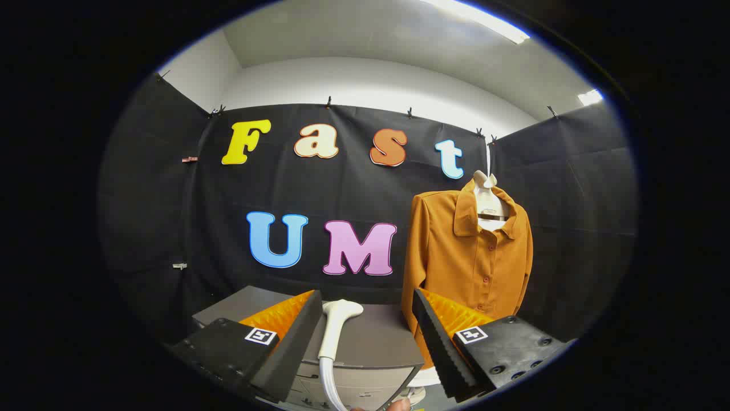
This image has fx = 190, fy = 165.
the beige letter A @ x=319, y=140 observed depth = 889mm
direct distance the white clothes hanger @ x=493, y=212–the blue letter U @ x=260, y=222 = 938mm
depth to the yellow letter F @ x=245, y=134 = 768mm
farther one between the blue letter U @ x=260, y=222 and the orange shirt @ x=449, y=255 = The blue letter U
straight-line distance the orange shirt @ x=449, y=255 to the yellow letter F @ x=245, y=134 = 1117mm
